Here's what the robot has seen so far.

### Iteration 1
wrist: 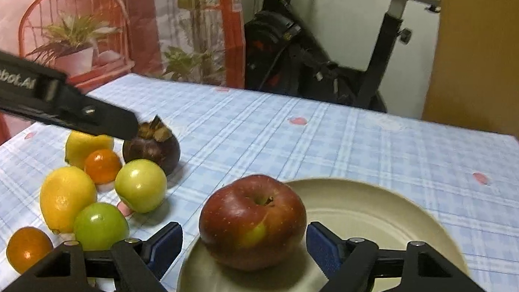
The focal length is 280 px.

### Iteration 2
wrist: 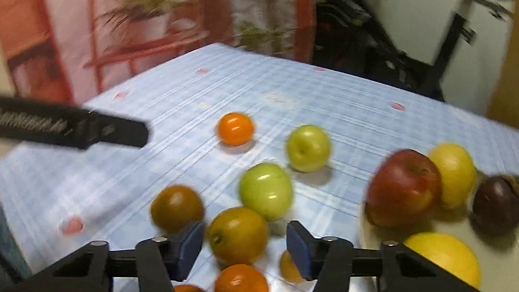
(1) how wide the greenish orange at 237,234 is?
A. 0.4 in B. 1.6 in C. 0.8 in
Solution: B
